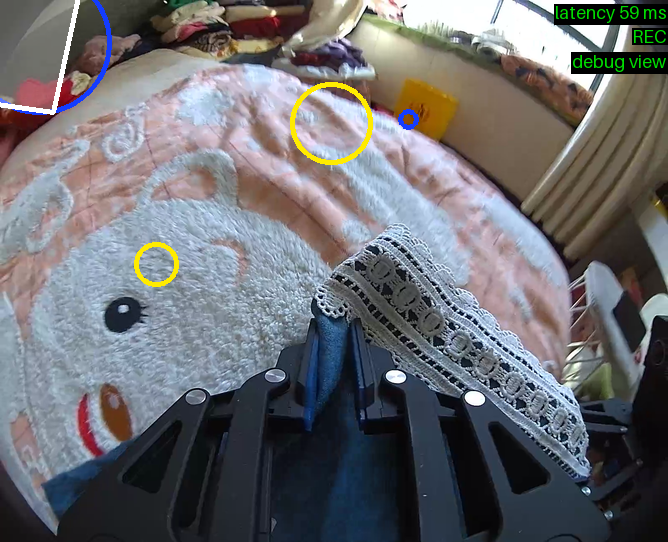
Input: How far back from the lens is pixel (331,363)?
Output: 10.3 cm.
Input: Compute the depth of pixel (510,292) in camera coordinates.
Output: 19.2 cm.
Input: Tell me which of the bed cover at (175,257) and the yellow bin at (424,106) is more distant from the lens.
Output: The yellow bin.
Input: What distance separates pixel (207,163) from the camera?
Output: 20.7 cm.
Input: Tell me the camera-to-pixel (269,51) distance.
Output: 106.2 cm.
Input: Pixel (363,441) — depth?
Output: 9.9 cm.
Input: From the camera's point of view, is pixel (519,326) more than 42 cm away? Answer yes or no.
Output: No.
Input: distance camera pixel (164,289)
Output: 13.6 cm.
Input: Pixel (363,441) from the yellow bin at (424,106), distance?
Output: 145.3 cm.
